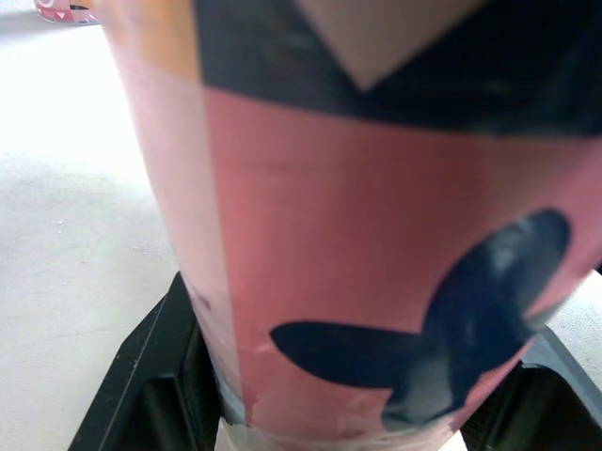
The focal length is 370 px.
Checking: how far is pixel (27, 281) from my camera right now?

0.119 metres

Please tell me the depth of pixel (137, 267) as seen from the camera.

0.126 metres

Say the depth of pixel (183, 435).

0.062 metres

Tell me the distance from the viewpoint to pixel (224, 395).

0.066 metres

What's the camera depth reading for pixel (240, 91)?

0.043 metres

